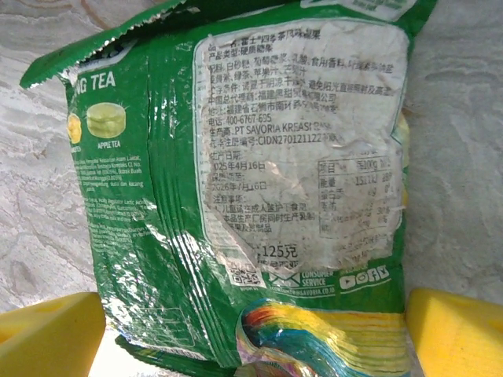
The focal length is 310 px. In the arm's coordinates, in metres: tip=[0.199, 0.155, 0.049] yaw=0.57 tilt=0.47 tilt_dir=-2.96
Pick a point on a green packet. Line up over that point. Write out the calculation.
Green packet: pixel (268, 172)
Where the gripper would land: (256, 304)
Offset right in the picture ≈ 0.005 m
Offset up in the picture ≈ 0.042 m
Picture right, in the arm's axes = (cos(yaw), sin(yaw)) = (cos(0.57), sin(0.57)) = (0.842, 0.540)
Picture up, in the arm's axes = (-sin(yaw), cos(yaw)) = (-0.540, 0.842)
Move = offset right × picture right + offset up × picture up = 0.005 × (0.842, 0.540) + 0.042 × (-0.540, 0.842) = (-0.018, 0.038) m
New position = tip + move = (0.199, 0.155) + (-0.018, 0.038) = (0.181, 0.193) m
Distance to move = √((-0.018)² + 0.038²) = 0.042 m
Lined up already (within 0.02 m)? 0.042 ≥ 0.02, so no
